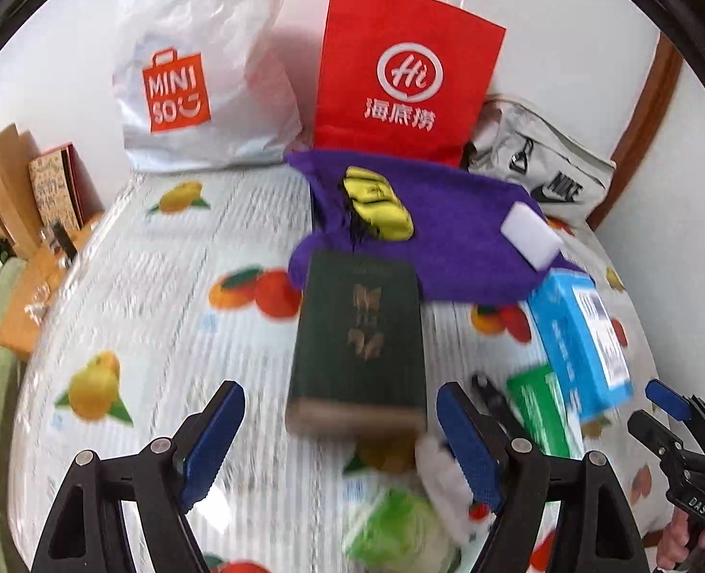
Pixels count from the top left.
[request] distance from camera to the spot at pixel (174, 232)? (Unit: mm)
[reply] 272 millimetres
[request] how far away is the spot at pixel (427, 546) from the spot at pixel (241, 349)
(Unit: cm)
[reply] 19.6 centimetres
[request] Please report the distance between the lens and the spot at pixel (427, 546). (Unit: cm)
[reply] 12.4 centimetres
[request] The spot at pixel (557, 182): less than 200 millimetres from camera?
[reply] No
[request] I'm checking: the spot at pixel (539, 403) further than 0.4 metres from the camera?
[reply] No
